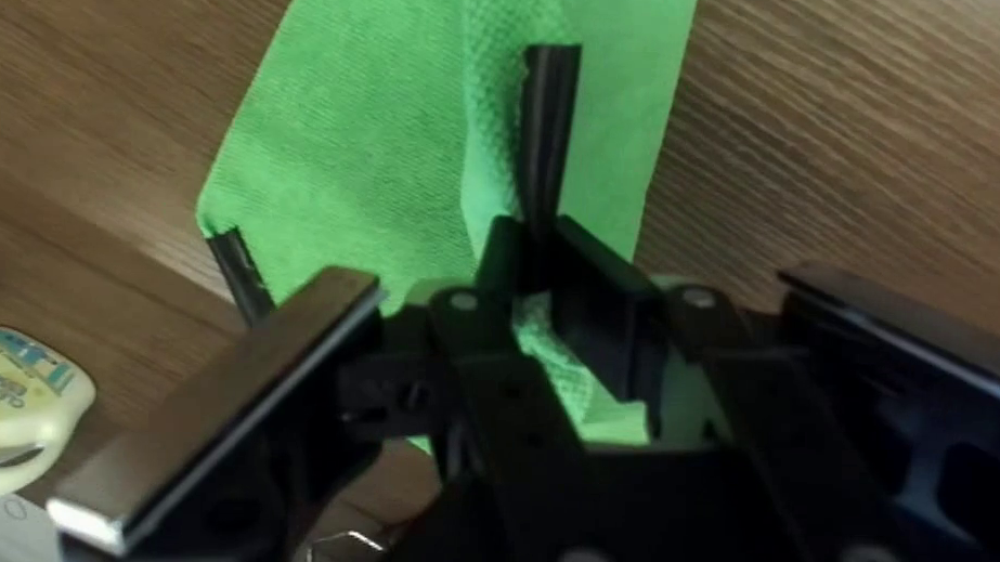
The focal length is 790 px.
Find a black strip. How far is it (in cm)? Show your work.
Pixel: (548, 116)
Endpoints: (535, 245), (553, 44)
Span in the image = √((553 − 535)² + (245 − 44)²) = 202 px
Physical span ≈ 4.0 cm
Distance from the camera = focal length × physical span / span in the image = 790 × 4.0 / 202 = 15.6 cm
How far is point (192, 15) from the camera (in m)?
0.288
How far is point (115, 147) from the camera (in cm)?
31.1
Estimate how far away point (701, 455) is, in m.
0.093
